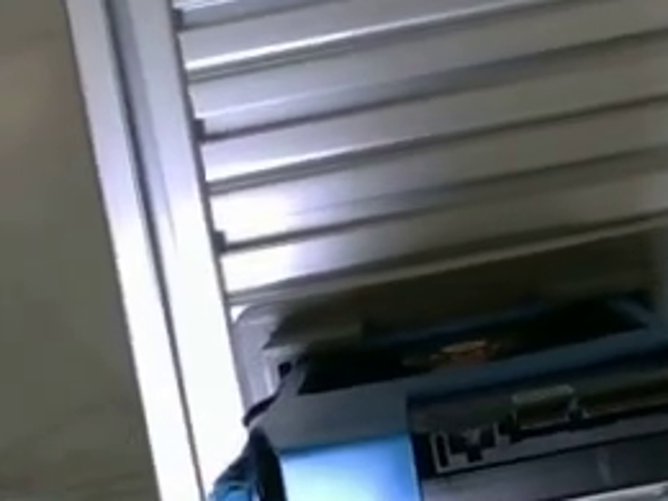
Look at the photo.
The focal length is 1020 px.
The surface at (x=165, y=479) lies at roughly 14.3 inches from the camera.
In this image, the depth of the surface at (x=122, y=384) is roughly 47.4 inches.
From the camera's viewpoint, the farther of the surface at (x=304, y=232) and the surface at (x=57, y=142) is the surface at (x=57, y=142).
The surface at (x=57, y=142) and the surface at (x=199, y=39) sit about 35.3 inches from each other.
